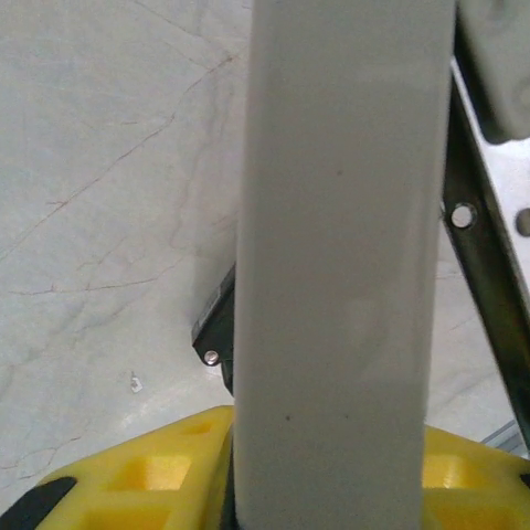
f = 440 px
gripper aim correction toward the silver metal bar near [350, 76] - Right 0.6 centimetres / up 7.0 centimetres
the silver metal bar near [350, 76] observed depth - 5.0 centimetres
